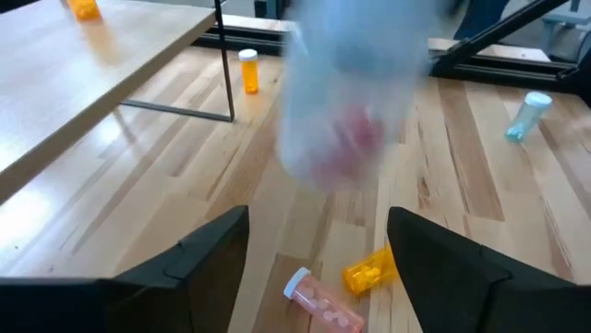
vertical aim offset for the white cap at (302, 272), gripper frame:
Down: 0.106m.
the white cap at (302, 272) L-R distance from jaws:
Left: 0.006m.
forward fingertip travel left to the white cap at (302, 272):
0.103m.
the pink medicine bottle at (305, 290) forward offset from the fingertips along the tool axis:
0.094m.
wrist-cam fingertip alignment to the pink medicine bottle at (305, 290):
Left: 0.004m, then down: 0.117m.
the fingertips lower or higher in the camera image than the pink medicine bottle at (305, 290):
Higher.
